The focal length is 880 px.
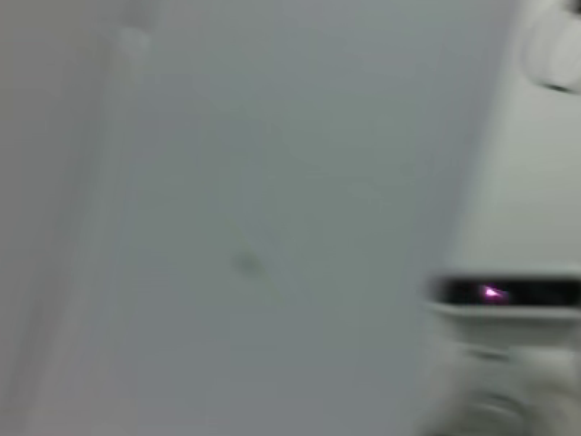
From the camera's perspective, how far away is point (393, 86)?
2.982 ft

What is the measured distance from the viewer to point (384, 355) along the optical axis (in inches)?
35.06

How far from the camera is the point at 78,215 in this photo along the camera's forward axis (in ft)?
3.07

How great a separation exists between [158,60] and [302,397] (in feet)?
1.27

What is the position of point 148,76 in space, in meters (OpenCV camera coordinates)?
(-0.153, -0.154, 0.942)

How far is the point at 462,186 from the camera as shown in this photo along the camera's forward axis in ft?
2.94

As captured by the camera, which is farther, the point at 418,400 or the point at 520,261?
the point at 520,261

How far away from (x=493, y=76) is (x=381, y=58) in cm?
11.1

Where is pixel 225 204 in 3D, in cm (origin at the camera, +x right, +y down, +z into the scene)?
(-6.8, -1.4, 91.9)

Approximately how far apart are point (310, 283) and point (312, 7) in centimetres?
28.8

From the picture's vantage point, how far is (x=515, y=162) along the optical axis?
63.41 inches

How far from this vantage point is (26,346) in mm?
927

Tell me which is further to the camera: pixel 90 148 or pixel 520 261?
pixel 520 261

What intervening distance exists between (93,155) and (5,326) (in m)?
0.20

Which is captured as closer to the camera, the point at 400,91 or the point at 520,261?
the point at 400,91

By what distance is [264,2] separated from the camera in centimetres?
93.4

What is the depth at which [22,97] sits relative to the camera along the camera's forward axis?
2.795ft

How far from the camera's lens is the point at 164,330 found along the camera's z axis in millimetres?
913

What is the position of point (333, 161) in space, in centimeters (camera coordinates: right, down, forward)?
(4.4, -5.8, 91.0)

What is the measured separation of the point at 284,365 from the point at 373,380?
88mm

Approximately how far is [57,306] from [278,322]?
0.780 ft
